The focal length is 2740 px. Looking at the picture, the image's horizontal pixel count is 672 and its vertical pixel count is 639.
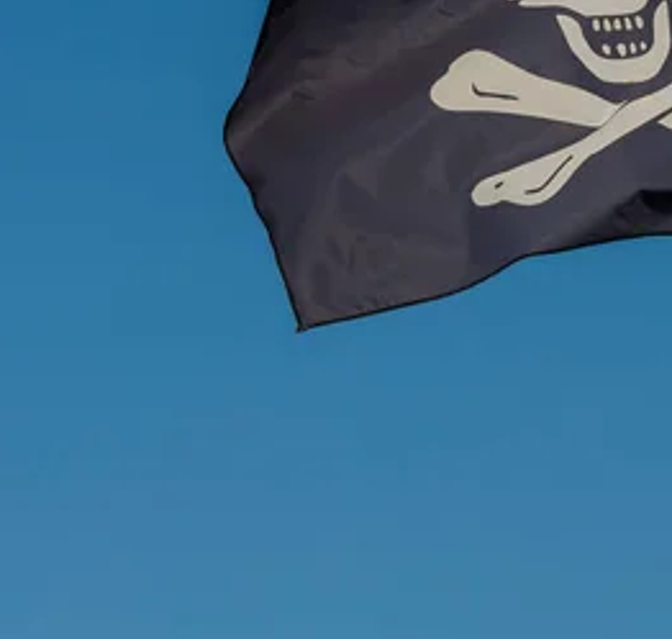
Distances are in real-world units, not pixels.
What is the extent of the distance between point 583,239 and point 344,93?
179cm

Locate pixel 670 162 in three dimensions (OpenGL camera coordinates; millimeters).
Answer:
(1828, 855, -14889)

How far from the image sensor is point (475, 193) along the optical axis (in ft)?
50.0

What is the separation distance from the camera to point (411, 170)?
50.6 feet

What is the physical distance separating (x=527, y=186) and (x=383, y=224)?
83 cm

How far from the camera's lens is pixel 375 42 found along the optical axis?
52.1 ft

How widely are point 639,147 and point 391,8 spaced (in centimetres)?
186

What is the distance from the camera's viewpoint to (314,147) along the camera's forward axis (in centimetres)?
1560

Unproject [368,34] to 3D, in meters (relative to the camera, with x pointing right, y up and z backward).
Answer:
(0.19, 1.65, -15.89)

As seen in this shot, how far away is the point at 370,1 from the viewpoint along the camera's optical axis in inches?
628

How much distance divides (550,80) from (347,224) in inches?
56.8

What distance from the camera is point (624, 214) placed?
48.9ft

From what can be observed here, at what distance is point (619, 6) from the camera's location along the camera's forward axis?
15.7 meters

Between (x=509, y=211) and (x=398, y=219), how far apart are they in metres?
0.64

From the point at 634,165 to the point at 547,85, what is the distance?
2.88 ft

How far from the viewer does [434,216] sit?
15249 mm

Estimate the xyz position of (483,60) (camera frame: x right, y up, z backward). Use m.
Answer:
(0.85, 1.49, -15.73)

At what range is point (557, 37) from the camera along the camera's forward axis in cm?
1571
